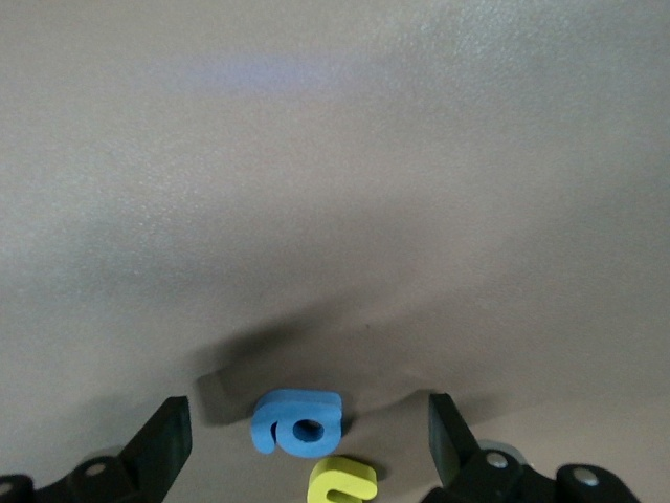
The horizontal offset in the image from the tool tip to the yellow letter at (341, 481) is 12 mm right.
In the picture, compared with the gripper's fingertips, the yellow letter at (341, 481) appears lower.
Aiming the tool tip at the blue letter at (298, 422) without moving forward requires 4 mm left and 2 mm down.
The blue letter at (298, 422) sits 150 mm from the camera.
